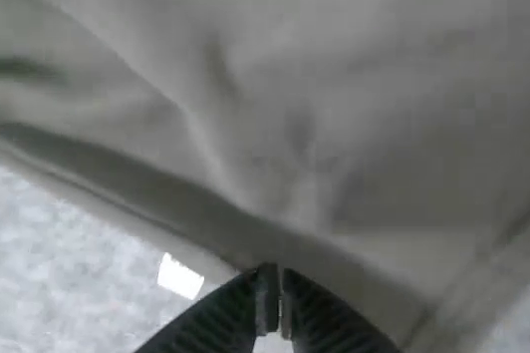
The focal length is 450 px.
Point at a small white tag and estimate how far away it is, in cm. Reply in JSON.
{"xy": [181, 277], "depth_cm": 16.8}
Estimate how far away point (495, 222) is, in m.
0.14
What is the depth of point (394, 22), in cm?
11.2
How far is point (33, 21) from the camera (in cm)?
12.2
